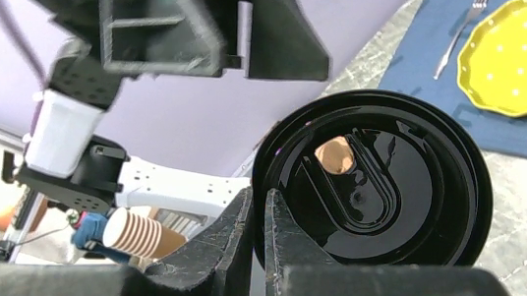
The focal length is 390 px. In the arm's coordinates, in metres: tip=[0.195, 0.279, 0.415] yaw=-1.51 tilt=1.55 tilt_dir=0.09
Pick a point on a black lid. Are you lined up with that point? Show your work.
Black lid: pixel (411, 204)
Where the gripper would land if lowered vertically: (259, 198)
Error right in the picture ≈ 0.037 m
Error up in the picture ≈ 0.002 m
Picture right, in the arm's axes = (cos(yaw), sin(yaw)) = (cos(-1.51), sin(-1.51)) = (0.061, -0.998)
Picture up, in the arm's axes = (-sin(yaw), cos(yaw)) = (0.998, 0.061)
Move = error right × picture right + error up × picture up = 0.037 × (0.061, -0.998) + 0.002 × (0.998, 0.061) = (0.004, -0.037) m
Target = tip + move = (0.195, 0.279) + (0.004, -0.037) = (0.199, 0.242) m
Length of the move = √(0.004² + (-0.037)²) = 0.037 m
Lined up (within 0.02 m)? 0.037 ≥ 0.02, so no
